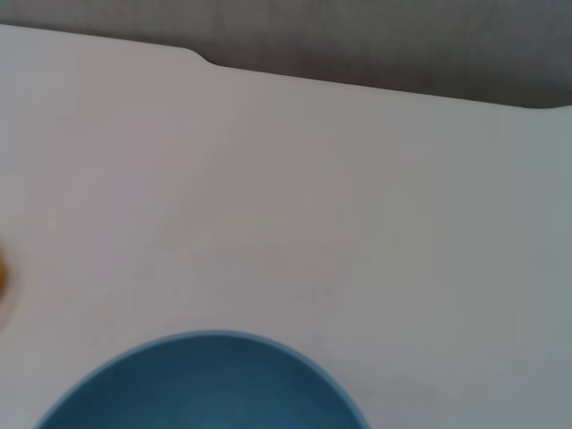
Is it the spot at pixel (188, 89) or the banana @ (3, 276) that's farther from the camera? The spot at pixel (188, 89) is the farther one.
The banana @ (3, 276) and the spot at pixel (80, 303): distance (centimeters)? It comes to 6.8 centimeters.
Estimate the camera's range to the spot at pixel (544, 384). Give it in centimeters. Depth: 29.1 centimeters.
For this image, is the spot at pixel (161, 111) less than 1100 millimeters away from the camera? Yes
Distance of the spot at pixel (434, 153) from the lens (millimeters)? 433 millimeters or so.
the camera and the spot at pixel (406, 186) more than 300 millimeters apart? Yes
